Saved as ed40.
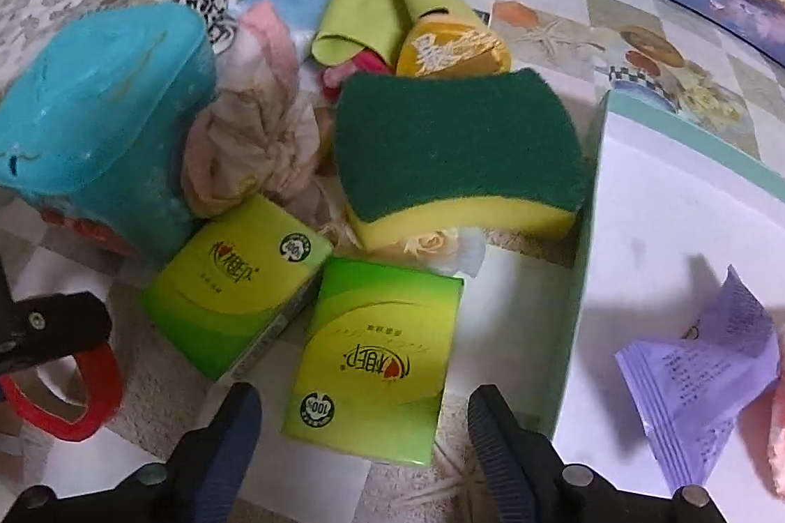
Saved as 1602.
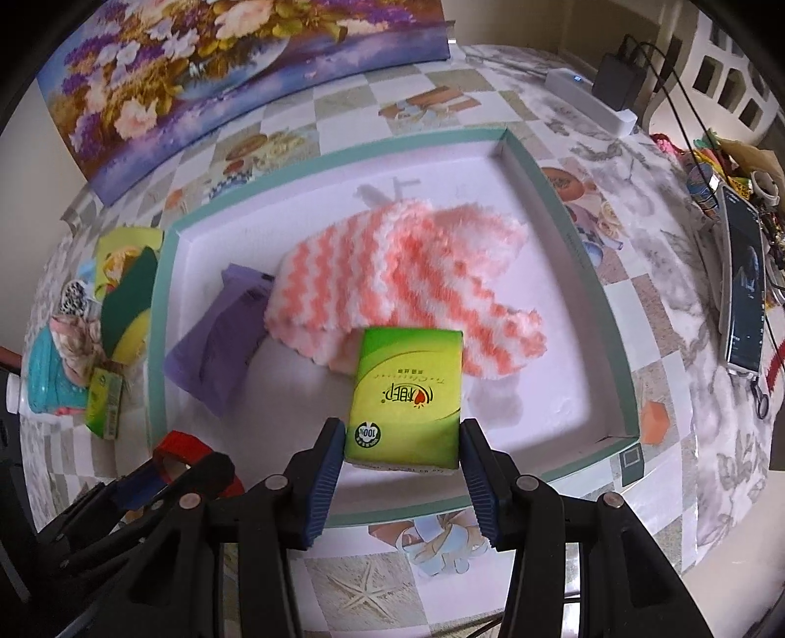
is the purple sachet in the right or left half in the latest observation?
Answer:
Left
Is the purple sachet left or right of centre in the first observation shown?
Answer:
Right
